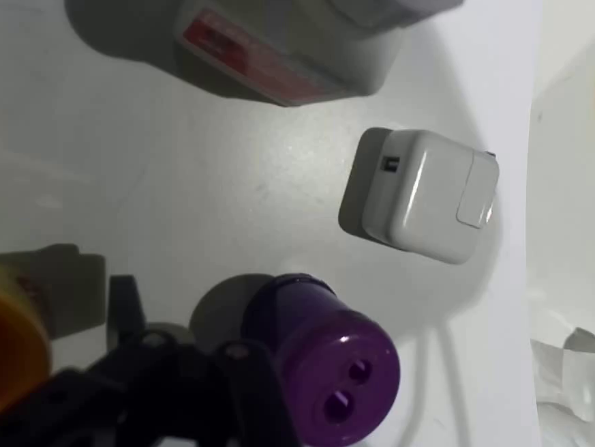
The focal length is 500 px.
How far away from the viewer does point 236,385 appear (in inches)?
3.64

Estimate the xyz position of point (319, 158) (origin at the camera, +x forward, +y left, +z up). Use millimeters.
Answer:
(194, -8, 25)

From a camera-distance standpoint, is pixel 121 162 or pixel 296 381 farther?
pixel 121 162

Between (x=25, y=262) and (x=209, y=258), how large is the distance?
0.08 m

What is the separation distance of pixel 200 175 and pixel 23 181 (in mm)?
72

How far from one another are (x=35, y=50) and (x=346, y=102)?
0.395 ft

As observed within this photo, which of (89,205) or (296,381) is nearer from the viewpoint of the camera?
(296,381)

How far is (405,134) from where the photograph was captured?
0.19 meters

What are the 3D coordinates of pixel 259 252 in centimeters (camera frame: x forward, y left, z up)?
(20.0, 1.6, -1.2)

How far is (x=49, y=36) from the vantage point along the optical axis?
18.5 cm

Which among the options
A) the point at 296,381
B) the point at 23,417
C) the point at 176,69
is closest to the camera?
the point at 23,417

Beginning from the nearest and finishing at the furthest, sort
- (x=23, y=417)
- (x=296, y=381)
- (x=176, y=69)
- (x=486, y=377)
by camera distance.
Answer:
1. (x=23, y=417)
2. (x=296, y=381)
3. (x=176, y=69)
4. (x=486, y=377)

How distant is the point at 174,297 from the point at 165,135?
66mm

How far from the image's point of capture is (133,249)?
0.655 feet

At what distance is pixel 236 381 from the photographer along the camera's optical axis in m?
0.09

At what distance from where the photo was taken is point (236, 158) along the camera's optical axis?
0.19 metres

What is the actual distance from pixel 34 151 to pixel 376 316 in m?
0.15

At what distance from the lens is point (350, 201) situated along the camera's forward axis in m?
0.20

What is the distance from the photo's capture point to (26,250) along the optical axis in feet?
0.66

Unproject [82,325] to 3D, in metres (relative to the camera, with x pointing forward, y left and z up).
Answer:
(0.206, 0.091, -0.043)

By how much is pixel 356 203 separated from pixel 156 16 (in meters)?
0.10

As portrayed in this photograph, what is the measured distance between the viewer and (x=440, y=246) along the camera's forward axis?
200 millimetres
